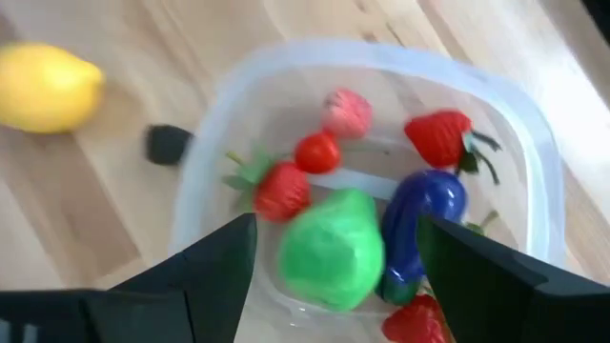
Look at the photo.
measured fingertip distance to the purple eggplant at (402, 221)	0.06 m.
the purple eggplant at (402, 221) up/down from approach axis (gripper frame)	0.02 m down.
